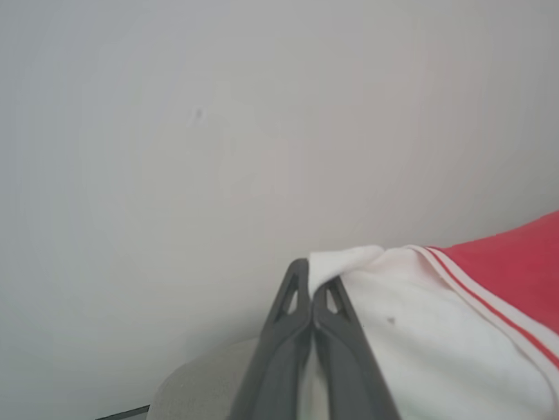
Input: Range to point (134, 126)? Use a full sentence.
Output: The estimated depth of point (134, 126) from the camera is 38.9 centimetres.
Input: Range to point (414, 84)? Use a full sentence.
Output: The estimated depth of point (414, 84) from the camera is 37.5 centimetres.
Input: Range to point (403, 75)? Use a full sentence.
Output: The estimated depth of point (403, 75) from the camera is 36.7 centimetres.
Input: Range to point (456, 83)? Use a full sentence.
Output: The estimated depth of point (456, 83) from the camera is 37.7 centimetres.
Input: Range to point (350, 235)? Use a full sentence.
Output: The estimated depth of point (350, 235) from the camera is 53.0 centimetres.
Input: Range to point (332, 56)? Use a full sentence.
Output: The estimated depth of point (332, 56) from the camera is 35.2 centimetres.
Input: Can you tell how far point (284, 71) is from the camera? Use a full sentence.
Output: By my estimate, point (284, 71) is 35.9 centimetres from the camera.
